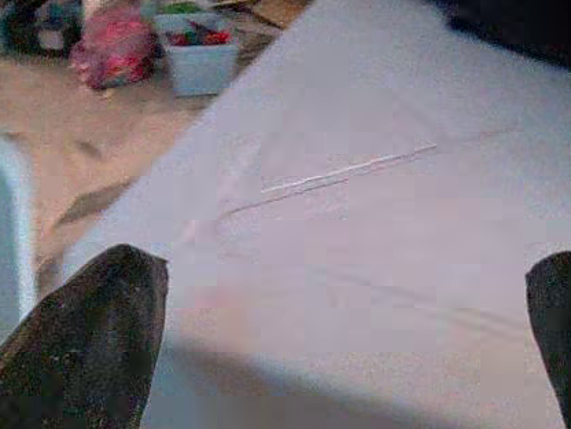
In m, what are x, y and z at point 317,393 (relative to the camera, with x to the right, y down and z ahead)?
(0.008, 0.044, 0.134)

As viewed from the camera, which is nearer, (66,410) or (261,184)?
(66,410)

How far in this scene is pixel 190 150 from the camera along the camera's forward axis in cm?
19.8

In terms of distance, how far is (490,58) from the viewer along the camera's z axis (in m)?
0.31

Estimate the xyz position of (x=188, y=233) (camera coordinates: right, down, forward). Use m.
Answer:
(-0.028, 0.006, 0.162)

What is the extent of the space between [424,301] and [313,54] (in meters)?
0.17

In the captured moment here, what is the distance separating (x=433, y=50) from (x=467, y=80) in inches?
1.58

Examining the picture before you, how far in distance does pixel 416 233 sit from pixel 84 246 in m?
0.10

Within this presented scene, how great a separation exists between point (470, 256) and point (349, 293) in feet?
0.14

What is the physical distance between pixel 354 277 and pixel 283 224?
0.03m

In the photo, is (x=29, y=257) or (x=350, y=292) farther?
(x=29, y=257)

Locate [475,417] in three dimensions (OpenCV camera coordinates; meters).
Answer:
(0.044, 0.047, 0.124)

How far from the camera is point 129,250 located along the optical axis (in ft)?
0.31

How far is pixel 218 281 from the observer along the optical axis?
14.8 cm

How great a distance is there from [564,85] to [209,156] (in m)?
0.20

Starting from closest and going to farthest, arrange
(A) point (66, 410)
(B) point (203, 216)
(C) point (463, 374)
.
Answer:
(A) point (66, 410)
(C) point (463, 374)
(B) point (203, 216)

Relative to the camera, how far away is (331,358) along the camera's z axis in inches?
5.18

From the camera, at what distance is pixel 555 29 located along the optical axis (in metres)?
0.31

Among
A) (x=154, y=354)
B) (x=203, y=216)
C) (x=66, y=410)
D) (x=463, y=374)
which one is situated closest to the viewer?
(x=66, y=410)

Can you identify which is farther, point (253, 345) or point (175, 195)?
point (175, 195)

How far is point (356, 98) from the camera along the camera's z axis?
248mm

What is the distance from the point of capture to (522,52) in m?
0.32

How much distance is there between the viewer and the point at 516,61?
30.7 centimetres
